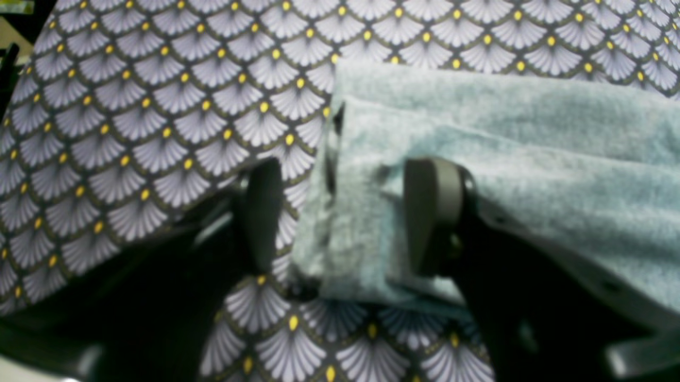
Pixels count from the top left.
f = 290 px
- What's the depth of the spot at x=28, y=256 in this frame, in centimeters?
- 15.7 centimetres
- What's the depth of the spot at x=399, y=256 in this frame, in centimeters?
- 12.5 centimetres
- What's the depth of the spot at x=20, y=143 in this frame, in centimeters?
- 17.7 centimetres
- What's the depth of the spot at x=140, y=201 in this frame, in centimeters?
- 16.3 centimetres
- What's the depth of the spot at x=485, y=26 in this frame, in centimeters?
- 18.9 centimetres
- What's the depth of the spot at x=513, y=193 in this frame, in centimeters?
- 13.5 centimetres
- Can you tell how far the spot at x=425, y=255 is from the camera, in centimeters?
- 8.7 centimetres
- Report the point-to-point distance between the spot at x=485, y=26 and the spot at x=399, y=256. (in centimeters)
- 16.7 centimetres
